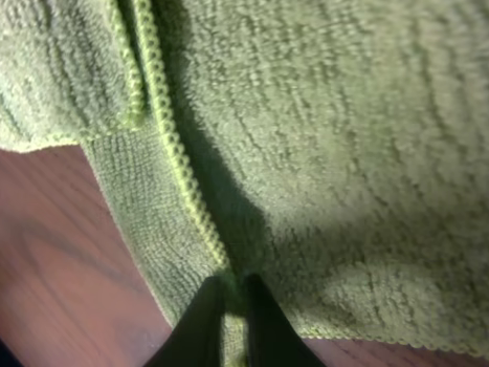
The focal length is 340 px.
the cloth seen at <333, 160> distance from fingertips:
50 millimeters
